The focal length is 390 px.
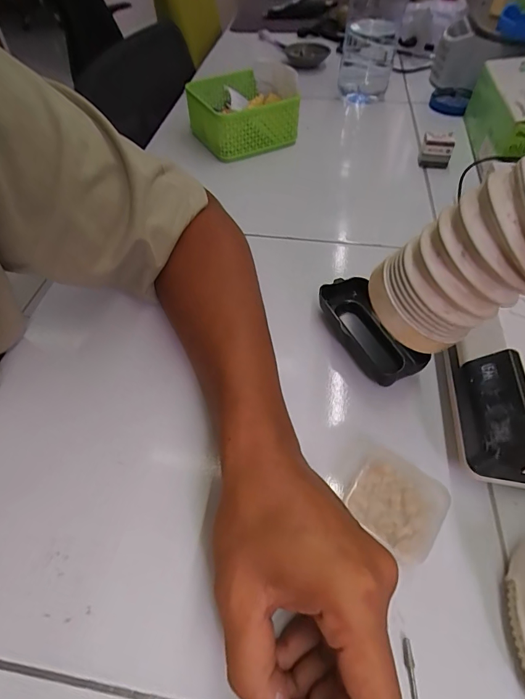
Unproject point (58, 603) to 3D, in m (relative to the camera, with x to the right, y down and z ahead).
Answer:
(-0.123, 0.152, 0.233)

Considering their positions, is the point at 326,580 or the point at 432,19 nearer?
the point at 326,580

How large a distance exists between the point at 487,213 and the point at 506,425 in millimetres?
135

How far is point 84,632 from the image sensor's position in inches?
8.84

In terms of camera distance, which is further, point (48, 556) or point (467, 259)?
point (48, 556)

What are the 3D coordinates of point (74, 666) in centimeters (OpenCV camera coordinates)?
(-10.4, 17.5, 21.5)

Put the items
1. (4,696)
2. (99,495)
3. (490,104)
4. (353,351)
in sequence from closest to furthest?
1. (4,696)
2. (99,495)
3. (353,351)
4. (490,104)

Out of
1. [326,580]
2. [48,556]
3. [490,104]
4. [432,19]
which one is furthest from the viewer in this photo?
[432,19]

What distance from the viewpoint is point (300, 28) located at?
93.3 centimetres

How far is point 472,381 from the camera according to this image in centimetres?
27.7

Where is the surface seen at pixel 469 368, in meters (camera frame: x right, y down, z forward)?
(0.147, 0.014, 0.285)

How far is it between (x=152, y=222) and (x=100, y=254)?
0.159 feet

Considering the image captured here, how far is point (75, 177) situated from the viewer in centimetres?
24.4

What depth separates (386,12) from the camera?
0.617 metres

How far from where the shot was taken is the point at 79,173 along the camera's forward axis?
0.809 feet

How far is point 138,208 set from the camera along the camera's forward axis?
28.7 cm

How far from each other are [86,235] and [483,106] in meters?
0.609

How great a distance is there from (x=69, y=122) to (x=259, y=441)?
0.231 meters

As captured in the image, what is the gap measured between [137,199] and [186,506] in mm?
220

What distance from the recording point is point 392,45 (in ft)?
2.014

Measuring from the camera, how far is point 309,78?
2.472 ft

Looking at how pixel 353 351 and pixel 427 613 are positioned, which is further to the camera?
pixel 353 351

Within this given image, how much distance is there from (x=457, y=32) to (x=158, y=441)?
2.710 feet
